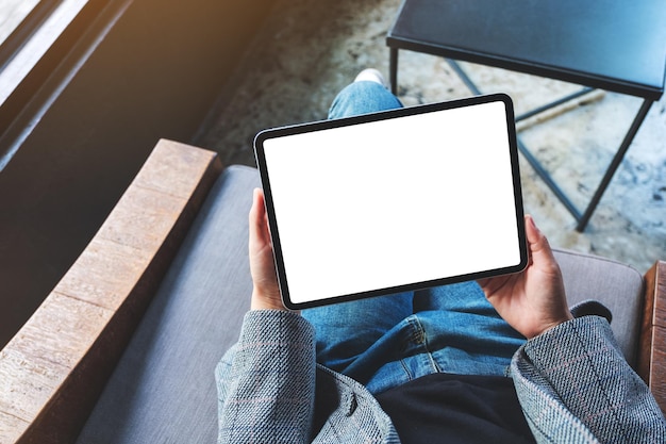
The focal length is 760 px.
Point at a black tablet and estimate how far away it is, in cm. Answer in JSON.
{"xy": [393, 199], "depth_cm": 80.2}
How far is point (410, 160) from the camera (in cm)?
79.4
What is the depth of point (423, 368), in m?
0.822
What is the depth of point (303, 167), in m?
0.790
